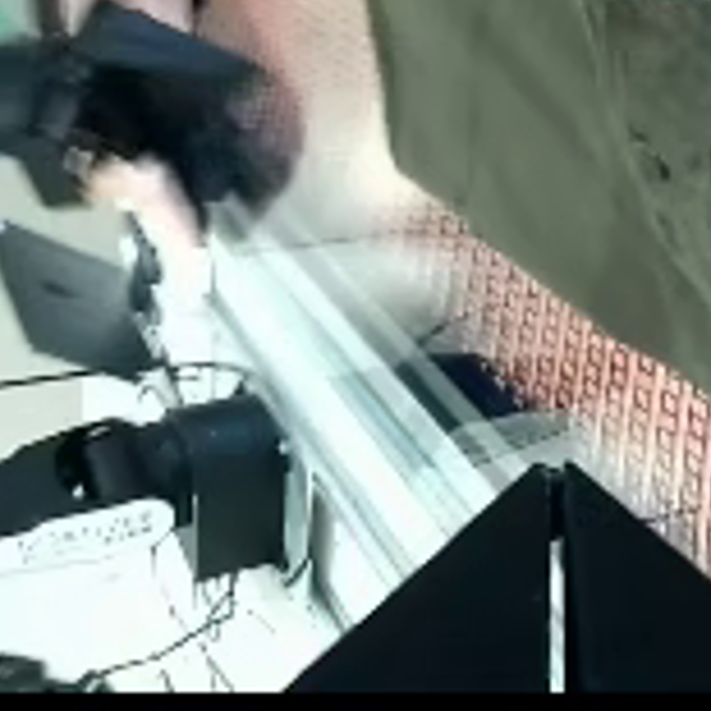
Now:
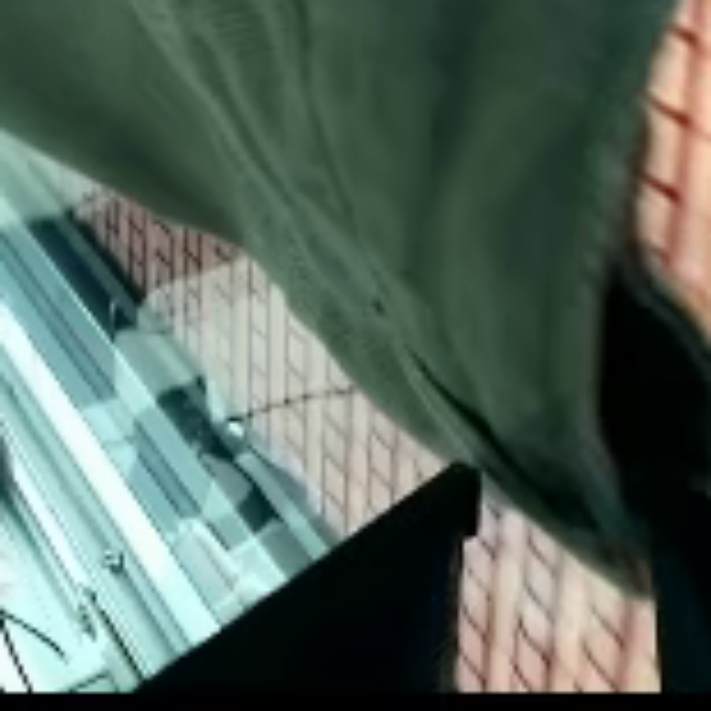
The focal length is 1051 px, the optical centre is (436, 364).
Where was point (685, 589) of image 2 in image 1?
on the gripper
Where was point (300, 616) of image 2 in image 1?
on the gripper
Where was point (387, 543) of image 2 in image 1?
on the gripper
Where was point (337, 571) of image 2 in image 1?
on the gripper
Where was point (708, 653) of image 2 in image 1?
on the gripper
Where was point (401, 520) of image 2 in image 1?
on the gripper
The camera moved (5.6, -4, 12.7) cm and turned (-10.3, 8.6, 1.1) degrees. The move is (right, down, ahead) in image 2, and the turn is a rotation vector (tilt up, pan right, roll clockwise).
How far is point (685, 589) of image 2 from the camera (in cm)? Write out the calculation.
Same point in image 1: it moves with the camera, so can't triangulate
Estimated depth ≈ 13.1 cm
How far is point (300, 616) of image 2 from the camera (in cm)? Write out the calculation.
Same point in image 1: it moves with the camera, so can't triangulate
Estimated depth ≈ 11.1 cm
